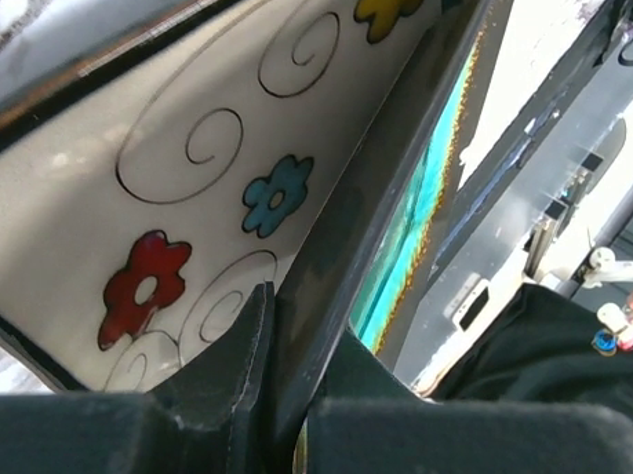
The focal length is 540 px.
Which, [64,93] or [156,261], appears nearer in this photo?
[64,93]

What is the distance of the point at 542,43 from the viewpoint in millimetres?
373

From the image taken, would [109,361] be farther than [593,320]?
No

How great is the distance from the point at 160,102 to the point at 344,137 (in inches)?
3.86

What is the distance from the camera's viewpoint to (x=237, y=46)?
12.6 cm

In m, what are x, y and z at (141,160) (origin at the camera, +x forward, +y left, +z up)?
(0.128, 0.042, 0.018)

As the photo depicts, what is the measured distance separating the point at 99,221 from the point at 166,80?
39 mm

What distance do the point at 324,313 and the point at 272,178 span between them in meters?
0.09

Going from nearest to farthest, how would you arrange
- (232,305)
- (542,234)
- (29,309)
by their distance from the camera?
(29,309) → (232,305) → (542,234)

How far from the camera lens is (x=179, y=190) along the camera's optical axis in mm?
150

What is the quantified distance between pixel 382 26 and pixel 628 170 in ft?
6.84

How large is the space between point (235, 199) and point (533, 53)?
11.29 inches

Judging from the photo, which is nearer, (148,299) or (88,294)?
(88,294)

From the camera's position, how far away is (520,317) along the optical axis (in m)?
1.28

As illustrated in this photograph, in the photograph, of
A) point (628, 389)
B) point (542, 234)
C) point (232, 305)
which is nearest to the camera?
point (232, 305)

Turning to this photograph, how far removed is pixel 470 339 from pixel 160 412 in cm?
119.8

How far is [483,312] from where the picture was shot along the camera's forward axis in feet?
3.48

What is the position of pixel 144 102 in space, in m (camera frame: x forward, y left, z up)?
(0.114, 0.037, 0.028)

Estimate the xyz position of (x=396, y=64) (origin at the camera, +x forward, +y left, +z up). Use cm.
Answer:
(20.2, -3.0, 6.5)

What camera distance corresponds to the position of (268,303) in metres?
0.13

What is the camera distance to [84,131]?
0.347ft

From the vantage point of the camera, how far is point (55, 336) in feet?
0.45

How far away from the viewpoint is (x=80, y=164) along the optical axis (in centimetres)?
11.2
